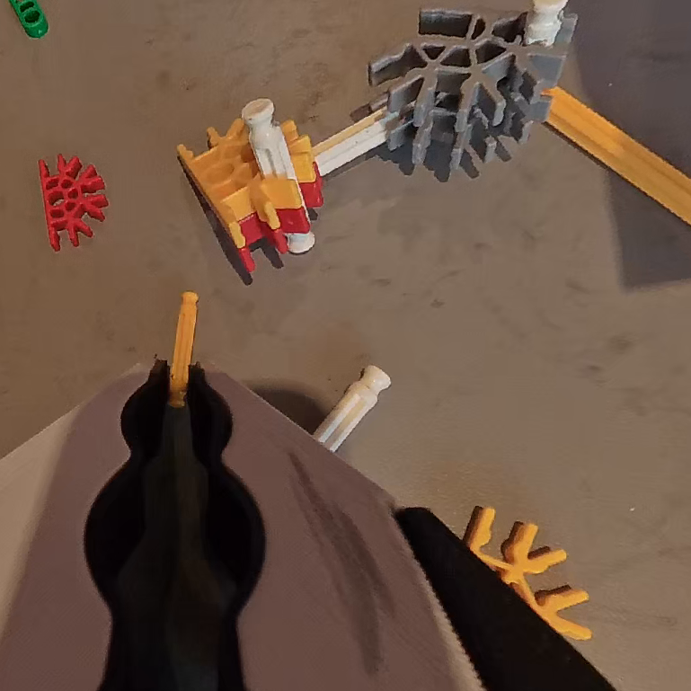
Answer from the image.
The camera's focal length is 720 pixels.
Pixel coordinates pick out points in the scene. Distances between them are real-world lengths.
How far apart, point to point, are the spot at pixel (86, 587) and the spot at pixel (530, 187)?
approx 13.2 cm

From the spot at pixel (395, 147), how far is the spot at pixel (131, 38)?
Close to 7.3 cm.

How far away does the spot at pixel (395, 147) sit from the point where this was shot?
That's 17.4 cm.

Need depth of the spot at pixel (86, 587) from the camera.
I'd say 7.5 cm.

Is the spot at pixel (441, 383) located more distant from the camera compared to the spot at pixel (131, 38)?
no

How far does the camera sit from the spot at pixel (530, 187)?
Looks like 17.4 cm.

